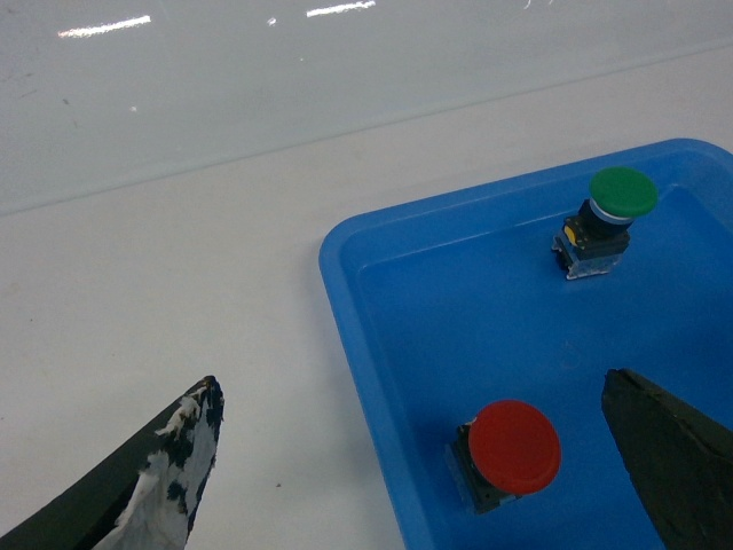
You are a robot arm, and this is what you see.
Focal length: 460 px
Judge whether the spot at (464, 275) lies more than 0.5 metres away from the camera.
No
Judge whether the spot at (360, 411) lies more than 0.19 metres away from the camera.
Yes
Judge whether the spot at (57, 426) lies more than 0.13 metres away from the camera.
Yes
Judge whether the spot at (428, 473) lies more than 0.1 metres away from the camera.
Yes
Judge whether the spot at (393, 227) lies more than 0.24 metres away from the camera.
Yes
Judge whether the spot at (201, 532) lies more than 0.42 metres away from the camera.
No
